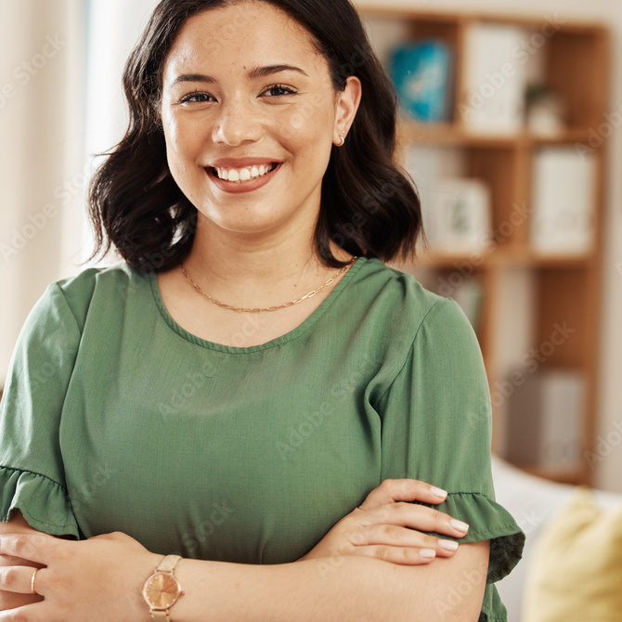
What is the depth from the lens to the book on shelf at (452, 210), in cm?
379.3
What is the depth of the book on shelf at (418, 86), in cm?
369.9
